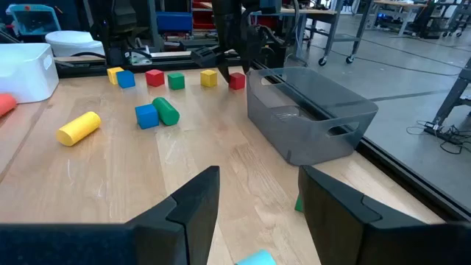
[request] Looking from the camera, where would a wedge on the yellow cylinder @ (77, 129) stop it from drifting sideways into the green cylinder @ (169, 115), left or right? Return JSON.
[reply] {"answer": "right"}
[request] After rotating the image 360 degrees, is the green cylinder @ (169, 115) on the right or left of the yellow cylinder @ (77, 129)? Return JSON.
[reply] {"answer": "right"}
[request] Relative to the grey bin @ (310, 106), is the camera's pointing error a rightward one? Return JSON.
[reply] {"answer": "no"}
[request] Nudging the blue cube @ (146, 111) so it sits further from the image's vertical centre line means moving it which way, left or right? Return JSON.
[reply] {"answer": "left"}
